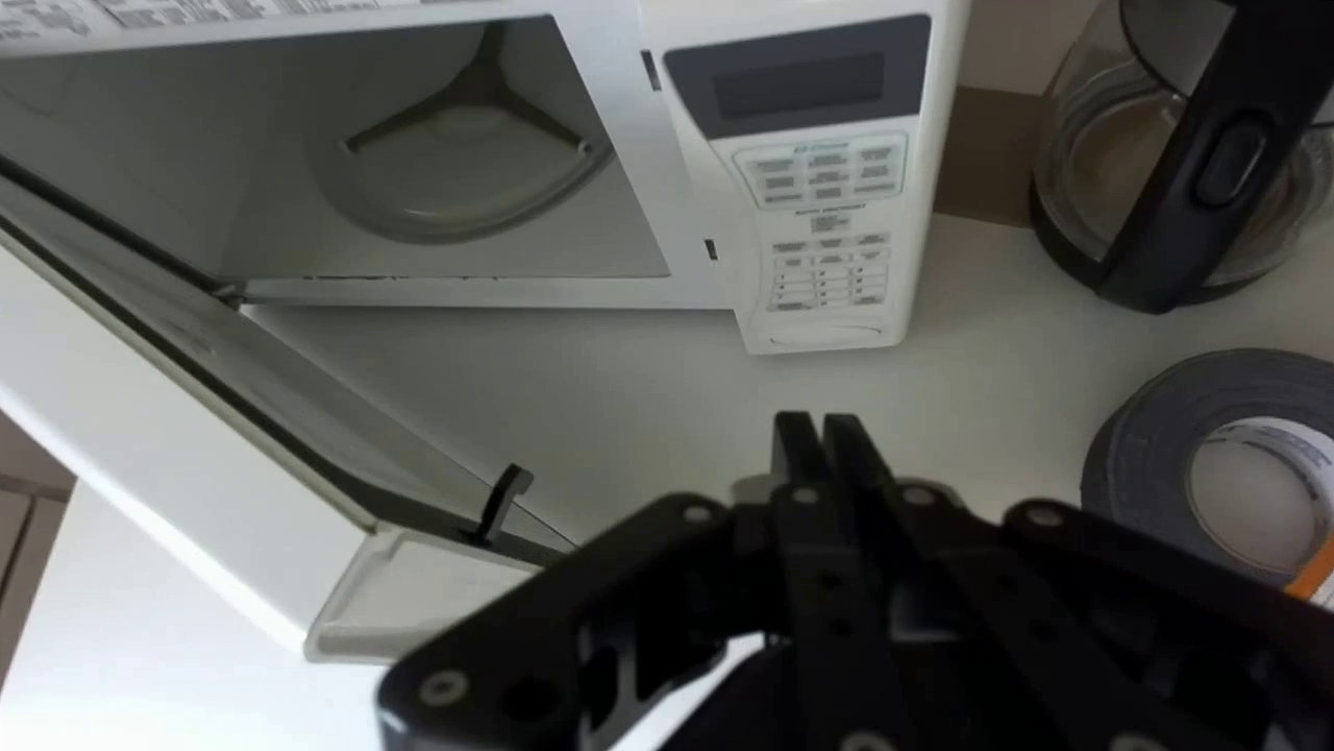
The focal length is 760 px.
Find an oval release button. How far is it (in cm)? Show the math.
Location: (1238, 147)
Opposite edges: (1208, 206), (1254, 120)
Apparent size = sqrt((1254 - 1208)^2 + (206 - 120)^2) = 98 px
Actual size: about 4.0 cm
Distance from the camera = focal length * actual size / apparent size = 760 * 4.0 / 98 = 31.0 cm
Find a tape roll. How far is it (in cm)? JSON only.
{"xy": [1234, 410], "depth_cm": 39.7}
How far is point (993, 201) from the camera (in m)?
0.511
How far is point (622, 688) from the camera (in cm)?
11.0
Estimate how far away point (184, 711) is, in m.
0.488
